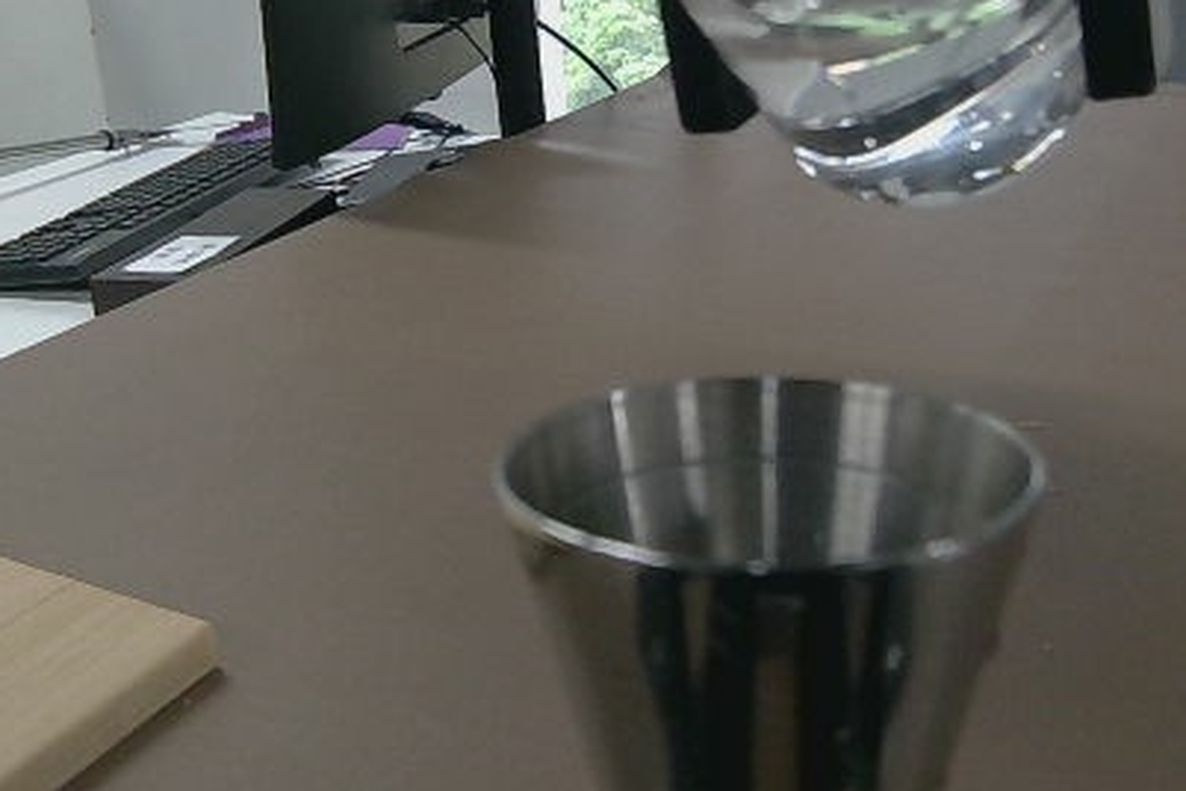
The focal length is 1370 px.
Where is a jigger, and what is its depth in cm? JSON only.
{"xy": [759, 485], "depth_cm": 13.9}
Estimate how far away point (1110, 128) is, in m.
1.09
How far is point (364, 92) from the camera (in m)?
1.06
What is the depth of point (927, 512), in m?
0.14
